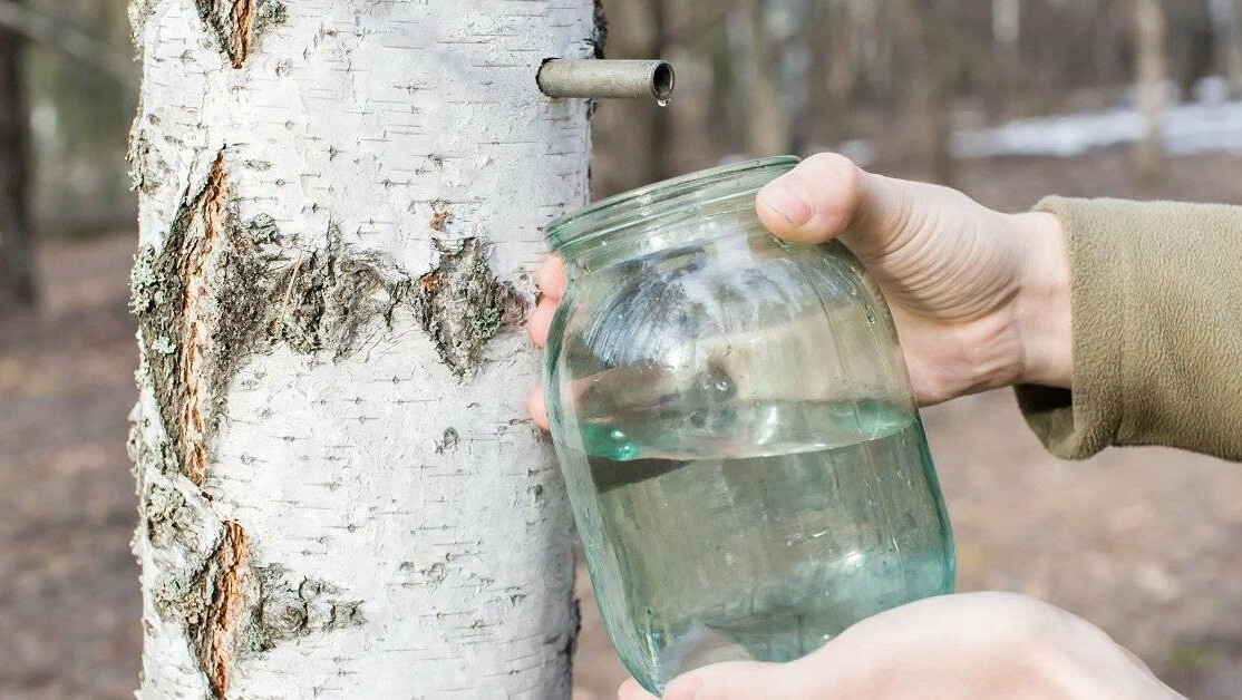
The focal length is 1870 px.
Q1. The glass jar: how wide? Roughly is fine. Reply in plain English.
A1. The physical width of the glass jar comes out to 12 cm.

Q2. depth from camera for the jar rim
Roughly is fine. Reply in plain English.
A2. The picture puts the jar rim at a depth of 65 cm.

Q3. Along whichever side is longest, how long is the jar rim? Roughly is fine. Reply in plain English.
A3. The longest side of the jar rim is approximately 9 cm.

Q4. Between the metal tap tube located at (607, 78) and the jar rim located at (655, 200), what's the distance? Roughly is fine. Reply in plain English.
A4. The metal tap tube located at (607, 78) and the jar rim located at (655, 200) sit about 5 cm from each other.

